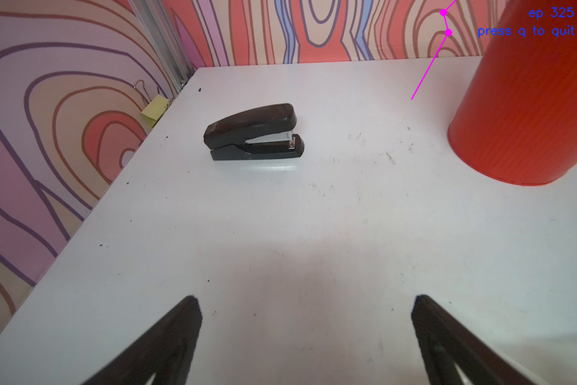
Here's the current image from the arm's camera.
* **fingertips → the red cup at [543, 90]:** 21.2 cm
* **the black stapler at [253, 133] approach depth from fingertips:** 16.6 cm
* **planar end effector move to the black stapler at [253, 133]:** 5.4 cm left, 2.8 cm up
